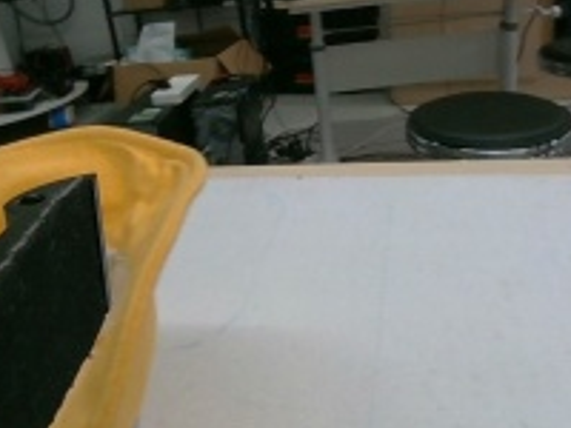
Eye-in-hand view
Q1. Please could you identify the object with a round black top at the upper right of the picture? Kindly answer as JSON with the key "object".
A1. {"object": "stool"}

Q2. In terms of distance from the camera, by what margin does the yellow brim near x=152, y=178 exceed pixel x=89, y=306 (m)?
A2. 0.11

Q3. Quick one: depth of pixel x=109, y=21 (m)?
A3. 3.29

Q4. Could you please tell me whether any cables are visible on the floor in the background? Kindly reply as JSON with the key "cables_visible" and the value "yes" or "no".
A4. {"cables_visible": "yes"}

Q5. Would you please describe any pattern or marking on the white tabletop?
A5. Mostly plain, with faint lines

